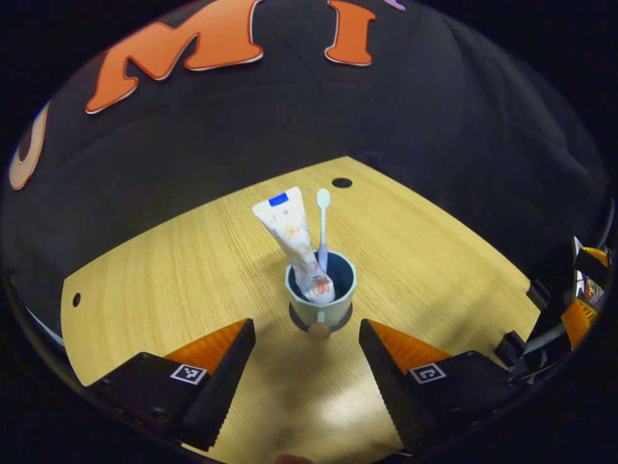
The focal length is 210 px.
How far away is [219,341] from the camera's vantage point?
10.1cm

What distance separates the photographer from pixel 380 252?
0.373 meters

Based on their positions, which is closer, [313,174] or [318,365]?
[318,365]

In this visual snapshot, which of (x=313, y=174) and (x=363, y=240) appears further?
(x=313, y=174)

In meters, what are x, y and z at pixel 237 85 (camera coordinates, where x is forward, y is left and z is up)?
(0.320, 0.155, 0.365)

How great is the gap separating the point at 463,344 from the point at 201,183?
682 mm

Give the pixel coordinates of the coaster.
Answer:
(299, 322)

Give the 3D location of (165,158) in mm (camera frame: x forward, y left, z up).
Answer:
(362, 331, 194)

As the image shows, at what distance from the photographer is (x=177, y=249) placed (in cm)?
41.0

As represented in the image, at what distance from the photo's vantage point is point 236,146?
448 millimetres

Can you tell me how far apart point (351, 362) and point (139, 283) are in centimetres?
45.0

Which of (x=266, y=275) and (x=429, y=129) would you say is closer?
(x=266, y=275)

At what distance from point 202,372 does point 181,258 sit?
40.5 cm

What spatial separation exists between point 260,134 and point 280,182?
0.176 metres

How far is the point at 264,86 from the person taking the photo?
35.2 centimetres

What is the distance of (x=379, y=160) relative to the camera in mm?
753

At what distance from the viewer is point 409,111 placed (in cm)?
58.6

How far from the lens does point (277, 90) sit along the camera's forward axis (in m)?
0.377
